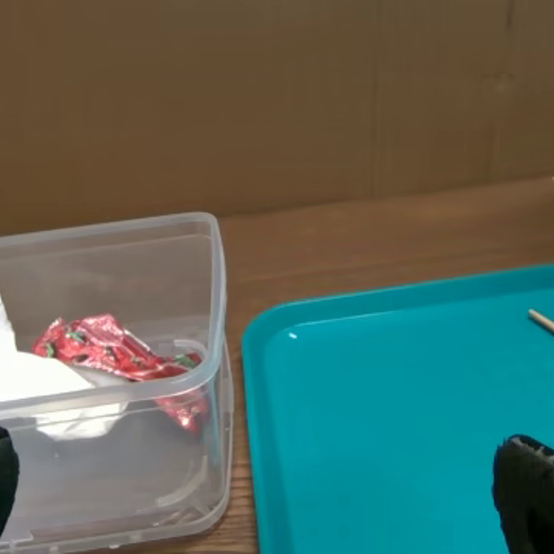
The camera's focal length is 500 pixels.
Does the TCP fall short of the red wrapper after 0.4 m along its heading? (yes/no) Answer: no
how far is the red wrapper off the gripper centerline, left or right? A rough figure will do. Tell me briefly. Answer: About 0.12 m left, I think.
